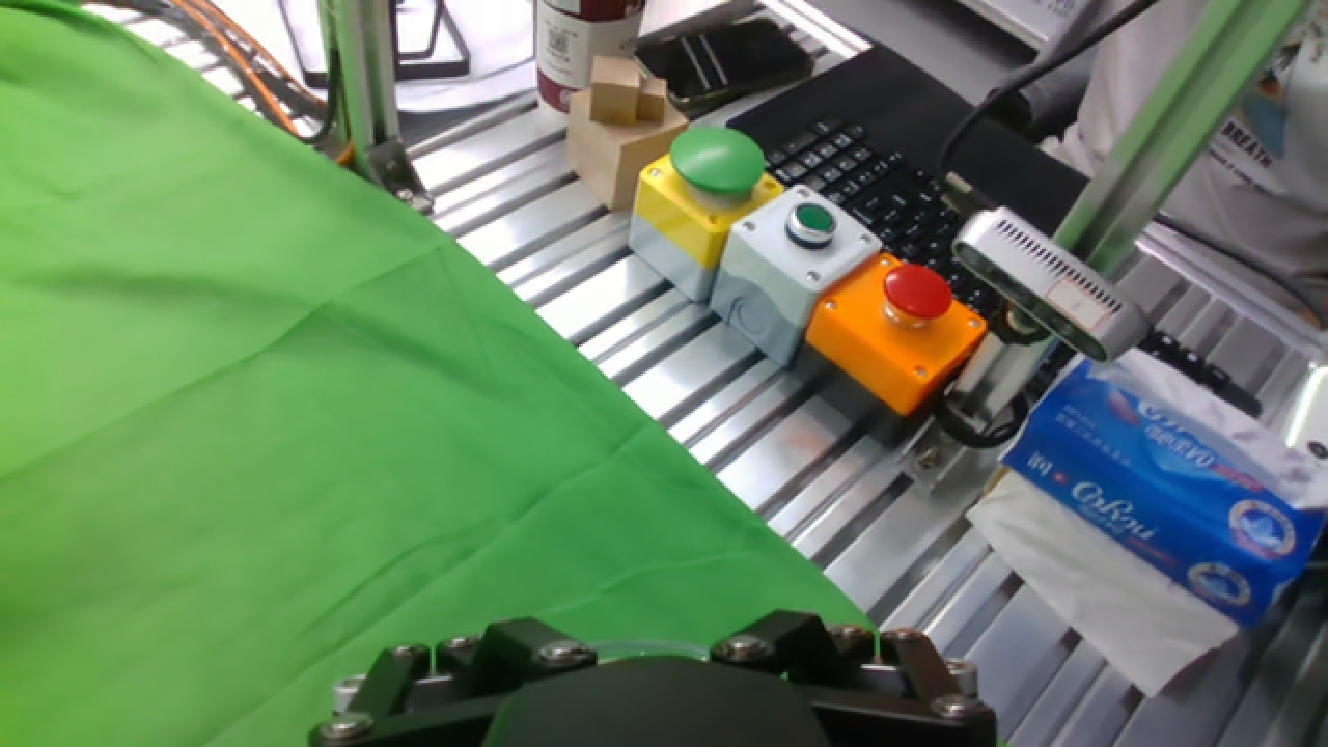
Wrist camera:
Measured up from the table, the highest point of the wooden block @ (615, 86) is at 86 mm.
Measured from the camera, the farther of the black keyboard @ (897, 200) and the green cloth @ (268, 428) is the black keyboard.
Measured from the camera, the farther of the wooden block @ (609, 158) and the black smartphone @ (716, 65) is the black smartphone.
